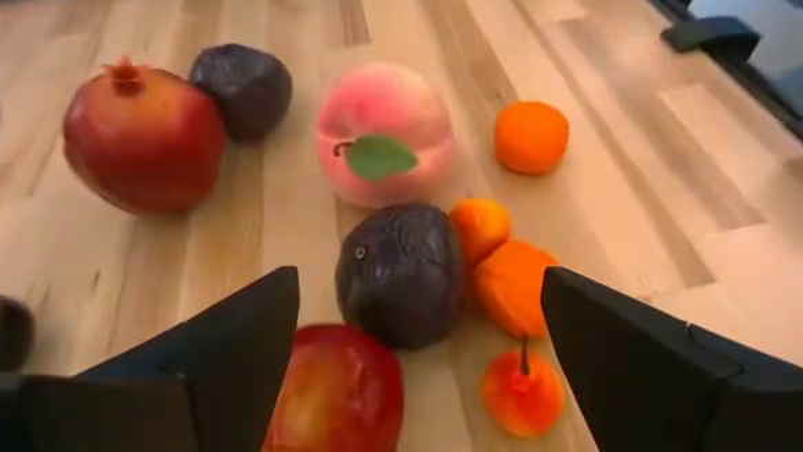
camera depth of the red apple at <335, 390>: 15.2cm.
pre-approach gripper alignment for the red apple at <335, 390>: 2.8cm to the left / 5.5cm down.
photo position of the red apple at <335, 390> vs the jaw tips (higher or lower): Lower.
